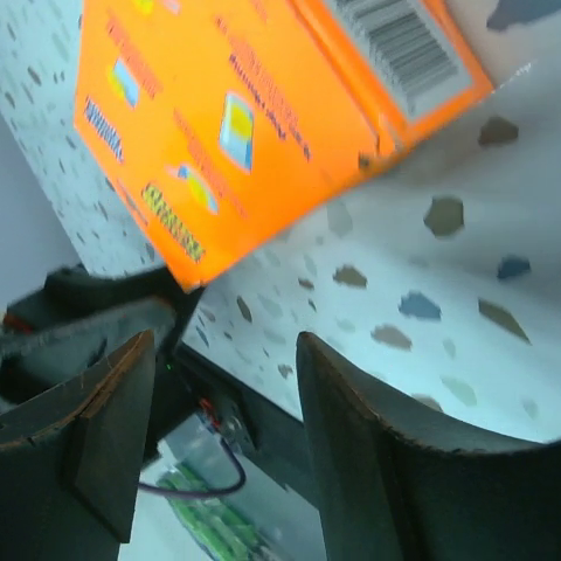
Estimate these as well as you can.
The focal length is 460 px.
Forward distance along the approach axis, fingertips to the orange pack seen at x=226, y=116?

3.3 cm

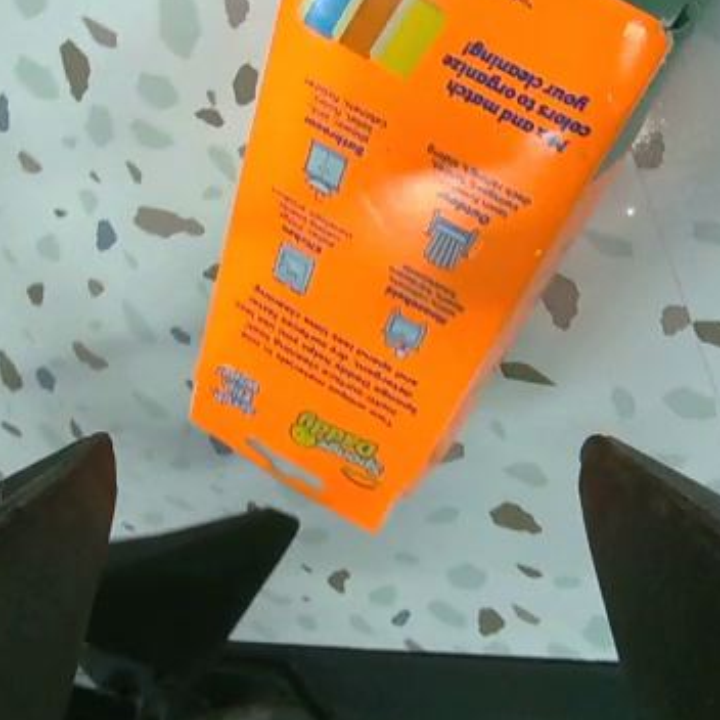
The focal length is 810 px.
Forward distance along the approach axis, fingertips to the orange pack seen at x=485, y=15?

5.3 cm

